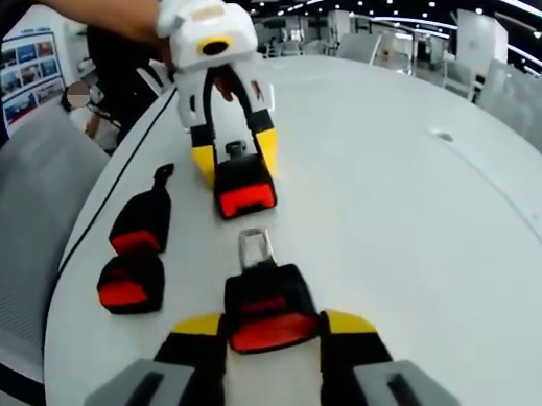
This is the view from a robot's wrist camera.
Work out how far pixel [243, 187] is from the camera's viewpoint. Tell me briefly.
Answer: From the viewpoint of this photo, pixel [243, 187] is 17.8 centimeters away.
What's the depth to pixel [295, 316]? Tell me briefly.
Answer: The distance between the lens and pixel [295, 316] is 10.0 centimeters.
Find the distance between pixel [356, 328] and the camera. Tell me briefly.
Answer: The distance from the camera to pixel [356, 328] is 7.9 centimeters.
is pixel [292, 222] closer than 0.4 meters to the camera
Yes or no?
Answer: Yes
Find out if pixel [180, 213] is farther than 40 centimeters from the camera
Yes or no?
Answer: No
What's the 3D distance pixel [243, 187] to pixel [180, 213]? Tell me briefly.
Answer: A string stretched from pixel [243, 187] to pixel [180, 213] would measure 7.8 centimeters.
